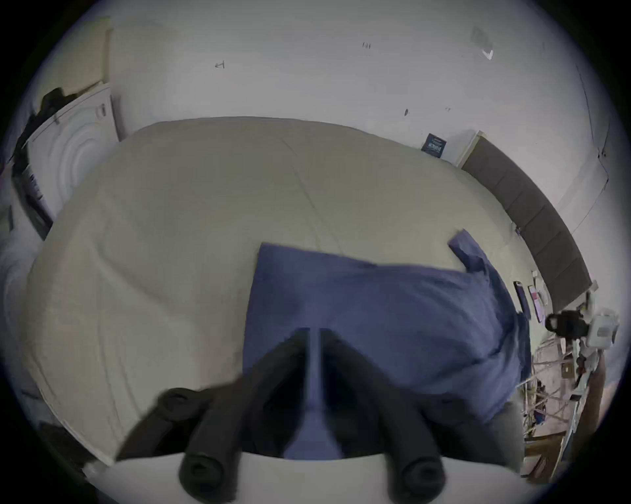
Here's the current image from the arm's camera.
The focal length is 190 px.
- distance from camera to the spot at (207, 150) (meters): 0.41
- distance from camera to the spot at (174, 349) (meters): 0.16
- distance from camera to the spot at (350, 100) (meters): 0.73
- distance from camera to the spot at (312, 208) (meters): 0.34
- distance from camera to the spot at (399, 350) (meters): 0.19
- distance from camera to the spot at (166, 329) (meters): 0.17
